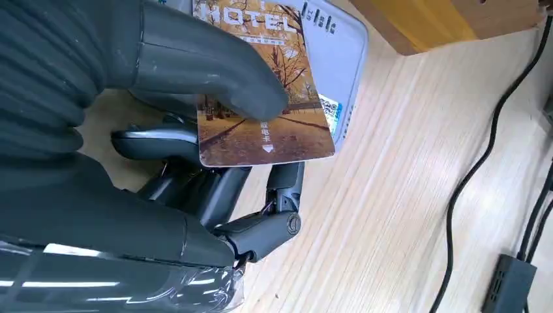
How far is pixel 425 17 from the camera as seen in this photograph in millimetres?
170

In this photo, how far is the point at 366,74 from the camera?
19.9 centimetres

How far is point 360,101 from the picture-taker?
0.199 meters

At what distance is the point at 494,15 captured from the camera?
0.475 ft

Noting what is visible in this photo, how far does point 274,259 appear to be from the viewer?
0.596 feet

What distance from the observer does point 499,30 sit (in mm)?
154

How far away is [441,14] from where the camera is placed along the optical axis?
162mm

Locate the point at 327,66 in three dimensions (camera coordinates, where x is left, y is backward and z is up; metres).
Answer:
(-0.030, -0.172, 0.056)

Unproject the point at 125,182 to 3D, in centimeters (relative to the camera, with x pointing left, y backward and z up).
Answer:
(8.2, -15.1, -1.3)

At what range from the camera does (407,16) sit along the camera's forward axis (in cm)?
17.7

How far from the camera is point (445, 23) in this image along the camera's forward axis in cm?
16.7

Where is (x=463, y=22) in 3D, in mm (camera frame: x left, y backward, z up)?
(-107, -160, 78)
